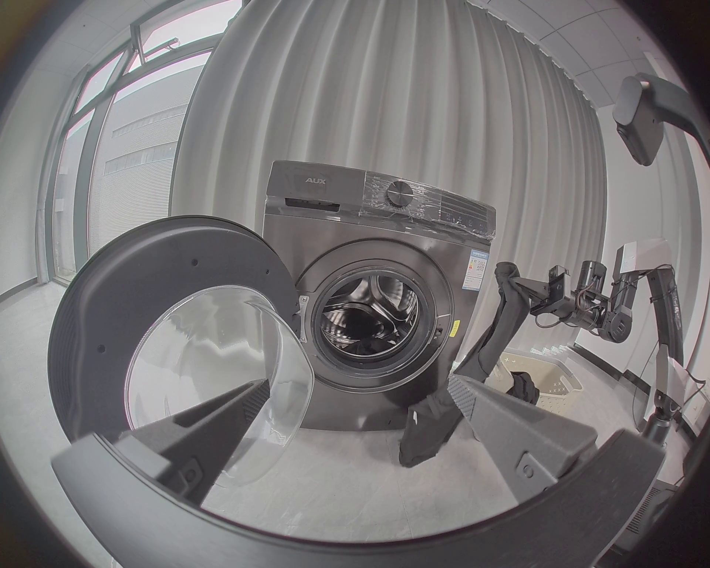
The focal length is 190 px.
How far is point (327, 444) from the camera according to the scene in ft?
1.786

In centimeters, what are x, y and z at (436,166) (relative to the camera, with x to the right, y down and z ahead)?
(38.5, -54.6, 76.7)

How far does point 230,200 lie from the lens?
70.9cm

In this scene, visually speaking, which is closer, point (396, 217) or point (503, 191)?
point (396, 217)

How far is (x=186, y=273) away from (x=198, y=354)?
0.098 metres

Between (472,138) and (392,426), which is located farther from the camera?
(472,138)

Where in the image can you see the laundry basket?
(544, 376)

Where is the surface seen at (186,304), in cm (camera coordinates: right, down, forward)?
(-18.1, 2.2, 16.6)

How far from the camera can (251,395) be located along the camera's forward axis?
0.080 metres

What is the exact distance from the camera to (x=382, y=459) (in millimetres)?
510

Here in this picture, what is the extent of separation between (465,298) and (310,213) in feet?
1.500

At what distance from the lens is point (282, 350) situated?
12.46 inches

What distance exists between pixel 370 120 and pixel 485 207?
0.683 metres

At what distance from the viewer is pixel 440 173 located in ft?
2.523

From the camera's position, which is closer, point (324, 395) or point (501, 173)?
point (324, 395)

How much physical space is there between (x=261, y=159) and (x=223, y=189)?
21.3 cm

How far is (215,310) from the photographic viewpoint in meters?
0.204

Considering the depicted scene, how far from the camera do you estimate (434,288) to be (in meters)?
0.480
